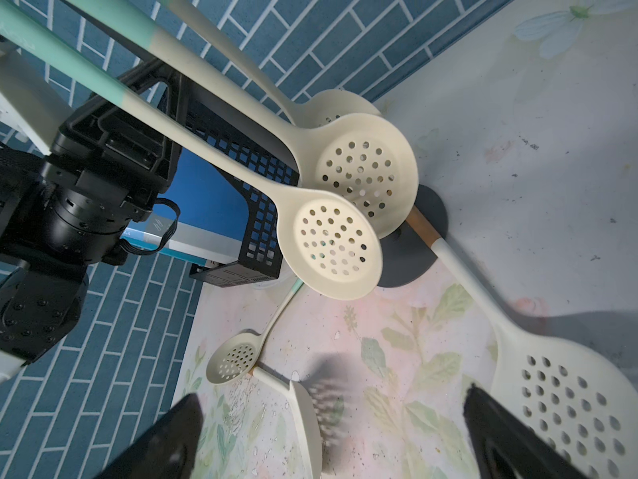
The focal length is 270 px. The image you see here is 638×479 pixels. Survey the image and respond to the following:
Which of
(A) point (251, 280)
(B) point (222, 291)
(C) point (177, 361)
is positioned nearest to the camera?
(A) point (251, 280)

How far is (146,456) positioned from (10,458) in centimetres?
82.3

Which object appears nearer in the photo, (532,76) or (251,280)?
(532,76)

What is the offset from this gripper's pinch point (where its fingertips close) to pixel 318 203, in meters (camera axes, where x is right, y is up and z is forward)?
(-0.003, 0.079, 0.120)

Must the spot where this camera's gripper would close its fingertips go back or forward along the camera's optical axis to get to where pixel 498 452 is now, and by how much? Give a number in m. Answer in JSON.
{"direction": "back", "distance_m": 0.022}

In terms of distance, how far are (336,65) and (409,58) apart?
13.3cm

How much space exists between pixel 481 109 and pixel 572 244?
7.75 inches

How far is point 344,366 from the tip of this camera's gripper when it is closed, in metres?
0.28

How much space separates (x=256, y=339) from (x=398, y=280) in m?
0.31

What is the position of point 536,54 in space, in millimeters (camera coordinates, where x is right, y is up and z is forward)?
(259, 205, 320)

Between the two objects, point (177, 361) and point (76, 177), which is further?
point (177, 361)

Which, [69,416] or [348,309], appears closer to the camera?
[348,309]

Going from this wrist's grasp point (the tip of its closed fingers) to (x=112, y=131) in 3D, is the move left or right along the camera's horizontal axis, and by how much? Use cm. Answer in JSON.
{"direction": "left", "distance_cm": 14.0}

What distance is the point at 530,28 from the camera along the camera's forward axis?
338mm

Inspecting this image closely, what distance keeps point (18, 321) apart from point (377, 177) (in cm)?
30.5

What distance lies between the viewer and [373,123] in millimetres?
210

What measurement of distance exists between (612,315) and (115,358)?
36.34 inches

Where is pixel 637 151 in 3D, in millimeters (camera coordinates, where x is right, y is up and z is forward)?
(269, 70, 221)

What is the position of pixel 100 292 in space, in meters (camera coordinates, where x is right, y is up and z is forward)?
(-0.566, -0.130, 0.707)

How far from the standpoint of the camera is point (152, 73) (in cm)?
18.9

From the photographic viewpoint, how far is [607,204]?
0.22 m

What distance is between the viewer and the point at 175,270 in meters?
0.85

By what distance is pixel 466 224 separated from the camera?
30.4 cm

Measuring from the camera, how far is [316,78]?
21.72 inches

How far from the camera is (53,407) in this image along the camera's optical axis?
23.51 inches

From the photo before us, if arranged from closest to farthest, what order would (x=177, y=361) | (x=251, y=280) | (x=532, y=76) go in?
(x=532, y=76) < (x=251, y=280) < (x=177, y=361)

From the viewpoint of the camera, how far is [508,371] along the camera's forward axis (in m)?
0.23
